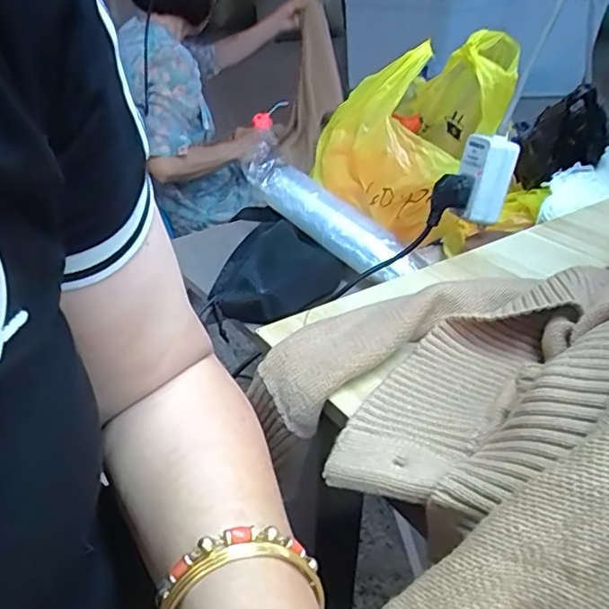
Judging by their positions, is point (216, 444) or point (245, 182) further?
point (245, 182)

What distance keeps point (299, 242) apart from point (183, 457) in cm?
56.4

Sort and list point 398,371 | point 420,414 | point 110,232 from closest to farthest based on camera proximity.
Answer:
point 110,232 → point 420,414 → point 398,371

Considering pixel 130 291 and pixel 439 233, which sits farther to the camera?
pixel 439 233

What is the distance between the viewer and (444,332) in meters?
0.402

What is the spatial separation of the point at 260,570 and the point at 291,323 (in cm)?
24.6

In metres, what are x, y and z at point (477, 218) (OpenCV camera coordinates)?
(0.186, -0.092, 0.633)

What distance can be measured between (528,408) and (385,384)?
103 mm

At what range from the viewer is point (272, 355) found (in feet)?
1.276

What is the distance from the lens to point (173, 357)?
0.284 m

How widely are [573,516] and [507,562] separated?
0.032 m

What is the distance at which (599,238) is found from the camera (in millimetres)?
547

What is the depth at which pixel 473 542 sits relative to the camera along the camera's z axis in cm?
24.0

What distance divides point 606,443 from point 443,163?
22.16 inches

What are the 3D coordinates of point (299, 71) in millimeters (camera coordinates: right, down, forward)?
(-14, -649, 1641)

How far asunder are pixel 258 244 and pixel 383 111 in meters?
0.244

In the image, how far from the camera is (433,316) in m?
0.411

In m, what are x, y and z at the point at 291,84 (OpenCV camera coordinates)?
(-0.037, -0.619, 1.663)

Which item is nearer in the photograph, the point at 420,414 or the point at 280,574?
the point at 280,574

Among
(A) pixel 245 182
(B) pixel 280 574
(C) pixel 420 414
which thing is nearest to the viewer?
(B) pixel 280 574

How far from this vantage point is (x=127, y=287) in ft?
0.819

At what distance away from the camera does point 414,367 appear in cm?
38.4

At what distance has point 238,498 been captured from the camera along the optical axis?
233mm
